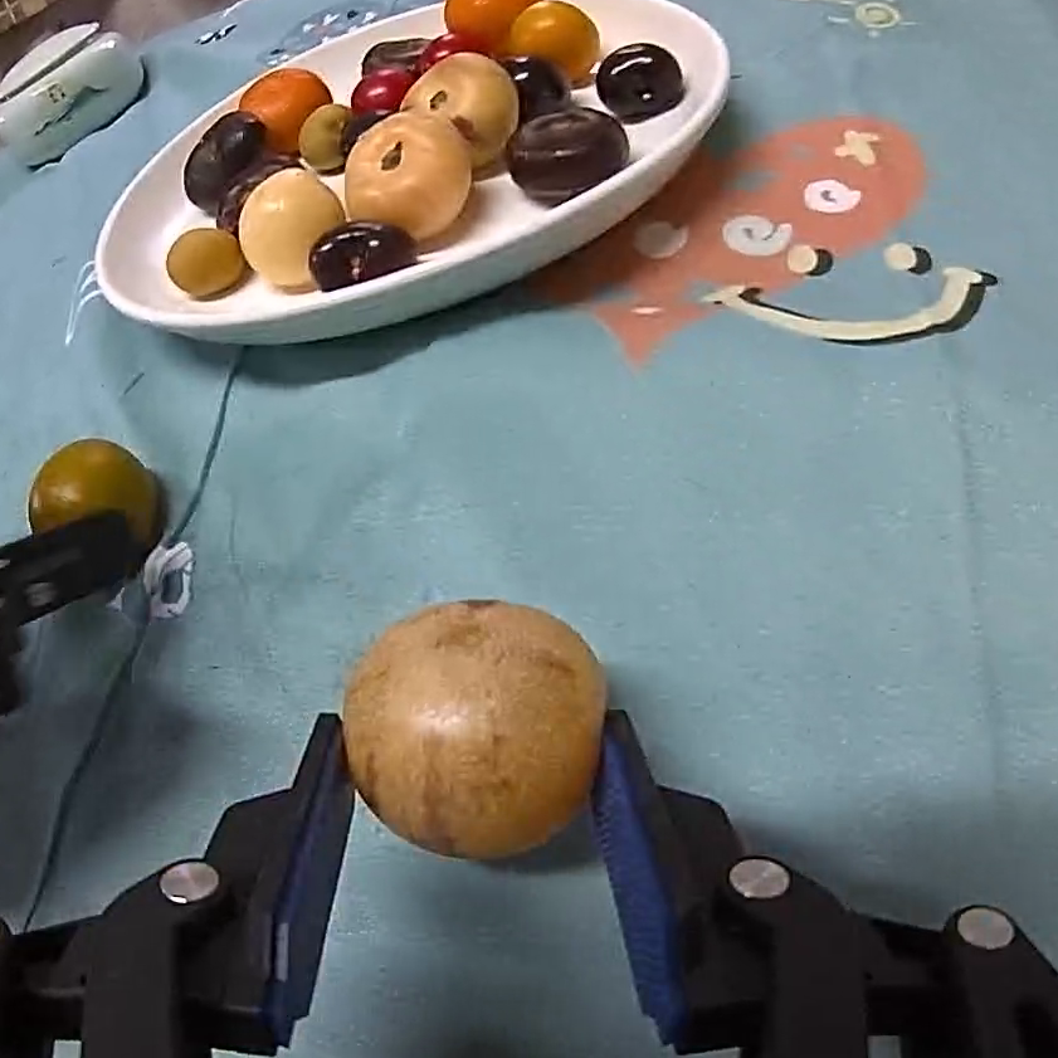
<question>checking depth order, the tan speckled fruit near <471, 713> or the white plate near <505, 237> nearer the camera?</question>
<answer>the tan speckled fruit</answer>
